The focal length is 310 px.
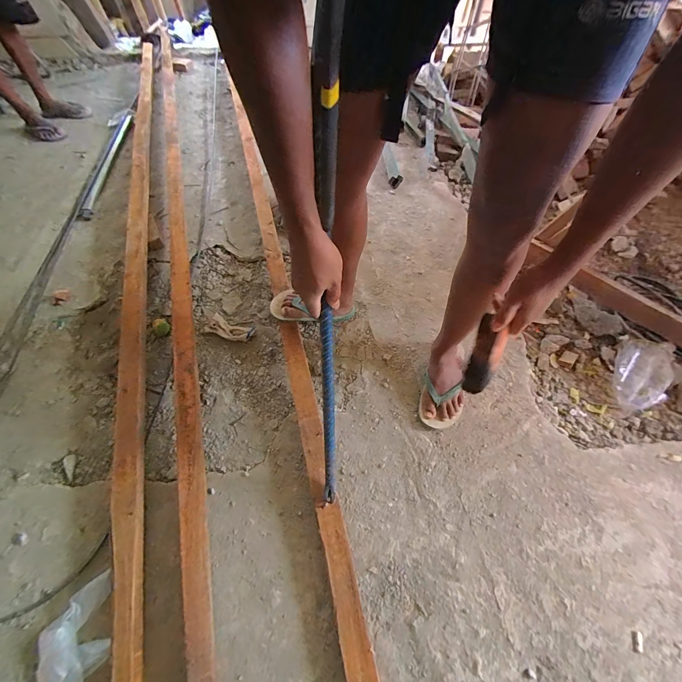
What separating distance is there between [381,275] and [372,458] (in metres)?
0.62

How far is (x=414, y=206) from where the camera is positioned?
1285mm

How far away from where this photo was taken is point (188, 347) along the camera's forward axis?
87.6cm

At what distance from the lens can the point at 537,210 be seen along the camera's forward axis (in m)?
0.43

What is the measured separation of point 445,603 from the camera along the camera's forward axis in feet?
2.06

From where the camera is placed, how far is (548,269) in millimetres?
437

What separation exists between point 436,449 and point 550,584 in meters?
0.33

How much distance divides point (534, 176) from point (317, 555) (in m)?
0.81

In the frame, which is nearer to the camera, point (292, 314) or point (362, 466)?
point (362, 466)

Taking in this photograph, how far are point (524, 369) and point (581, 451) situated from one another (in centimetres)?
24.4

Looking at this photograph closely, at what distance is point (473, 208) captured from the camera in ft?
1.63

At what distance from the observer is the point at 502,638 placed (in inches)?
23.60

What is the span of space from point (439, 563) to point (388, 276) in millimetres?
838

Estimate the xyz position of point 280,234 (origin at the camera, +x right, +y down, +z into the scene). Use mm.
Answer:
(-233, -410, 1183)

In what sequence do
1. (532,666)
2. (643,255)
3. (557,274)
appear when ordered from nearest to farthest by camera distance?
(557,274), (532,666), (643,255)

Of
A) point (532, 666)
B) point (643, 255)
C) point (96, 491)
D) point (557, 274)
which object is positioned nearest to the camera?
point (557, 274)

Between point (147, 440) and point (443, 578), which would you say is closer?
point (443, 578)

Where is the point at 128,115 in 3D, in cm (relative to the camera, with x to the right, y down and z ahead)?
(-111.8, -118.7, 161.5)

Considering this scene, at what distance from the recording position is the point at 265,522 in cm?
71.6

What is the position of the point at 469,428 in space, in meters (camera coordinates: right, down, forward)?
(0.339, 0.232, 0.810)

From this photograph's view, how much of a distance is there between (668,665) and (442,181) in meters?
1.58

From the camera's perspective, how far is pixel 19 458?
2.613 feet

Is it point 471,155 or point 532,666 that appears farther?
point 471,155
